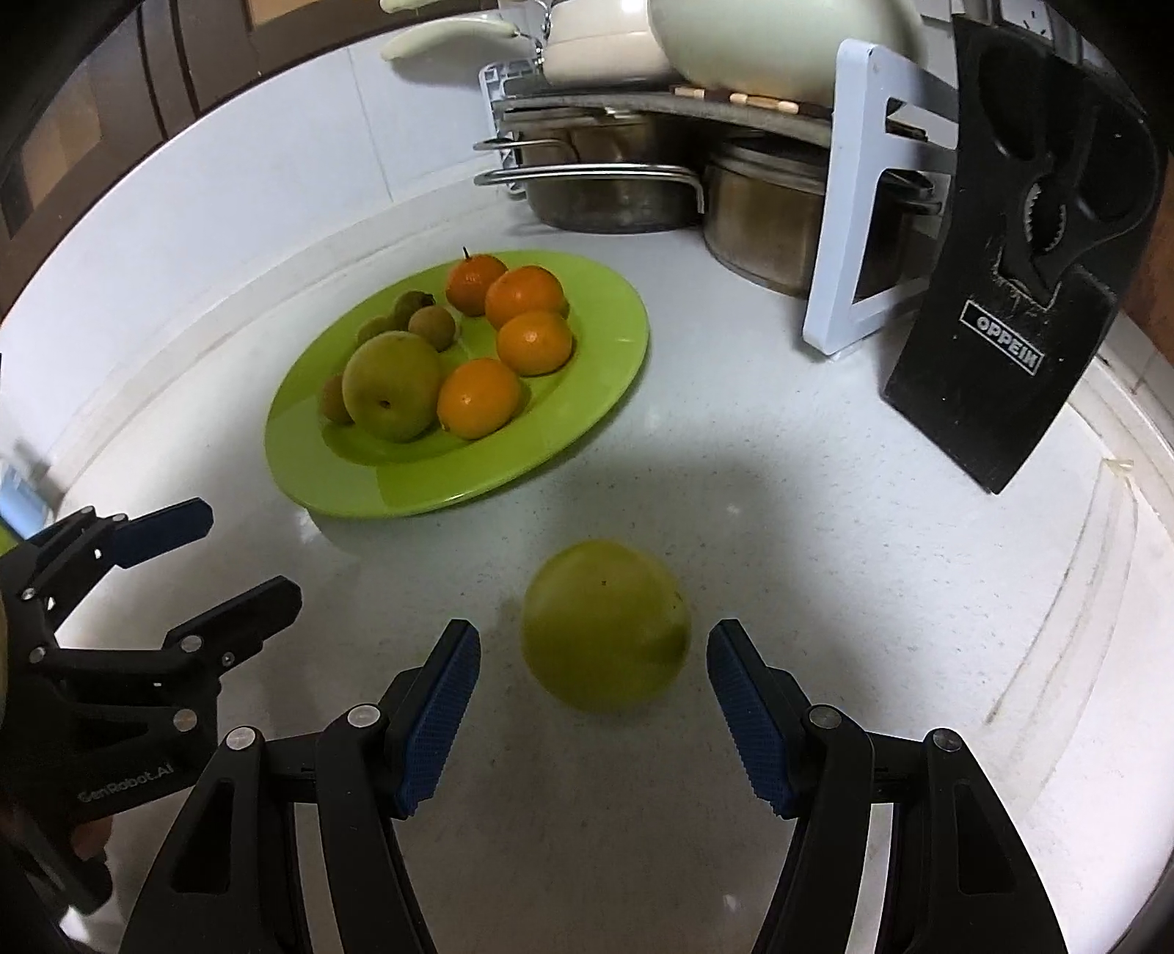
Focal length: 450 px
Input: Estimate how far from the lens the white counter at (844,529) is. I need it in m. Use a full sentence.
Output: Along the camera's viewing axis, the white counter at (844,529) is 0.159 metres out.
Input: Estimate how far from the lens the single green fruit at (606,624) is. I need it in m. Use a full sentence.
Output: Along the camera's viewing axis, the single green fruit at (606,624) is 0.106 metres out.
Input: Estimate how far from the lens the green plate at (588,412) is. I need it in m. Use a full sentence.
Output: Along the camera's viewing axis, the green plate at (588,412) is 0.180 metres out.
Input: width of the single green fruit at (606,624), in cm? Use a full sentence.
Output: For the single green fruit at (606,624), the width is 4.5 centimetres.
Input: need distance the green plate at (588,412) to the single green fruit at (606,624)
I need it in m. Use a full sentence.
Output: Measured in 3D, the distance from the green plate at (588,412) to the single green fruit at (606,624) is 0.099 metres.
